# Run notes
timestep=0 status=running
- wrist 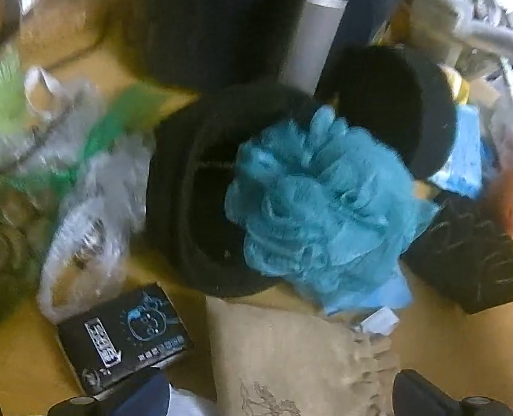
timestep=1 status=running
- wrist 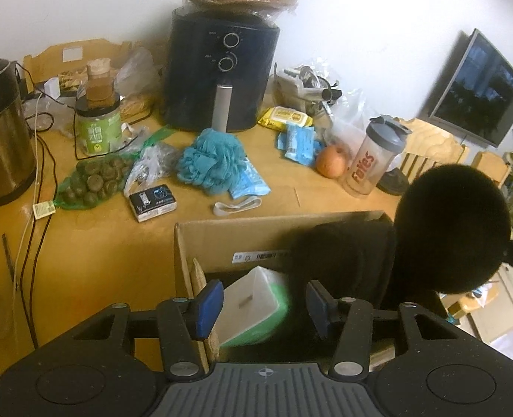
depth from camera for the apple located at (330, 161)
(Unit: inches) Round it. around 24 in
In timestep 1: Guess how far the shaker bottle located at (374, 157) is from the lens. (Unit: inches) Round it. around 21 in
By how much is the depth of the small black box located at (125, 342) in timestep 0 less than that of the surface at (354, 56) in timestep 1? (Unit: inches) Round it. 28 in
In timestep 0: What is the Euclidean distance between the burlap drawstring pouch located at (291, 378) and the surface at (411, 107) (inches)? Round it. around 9 in
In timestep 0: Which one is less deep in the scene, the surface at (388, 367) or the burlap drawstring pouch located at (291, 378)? the burlap drawstring pouch located at (291, 378)
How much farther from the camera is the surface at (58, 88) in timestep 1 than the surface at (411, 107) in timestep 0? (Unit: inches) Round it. 9 in
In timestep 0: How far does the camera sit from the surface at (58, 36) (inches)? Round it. around 16 in
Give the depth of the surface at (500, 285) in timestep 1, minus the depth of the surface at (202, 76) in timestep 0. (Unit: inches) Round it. 23 in
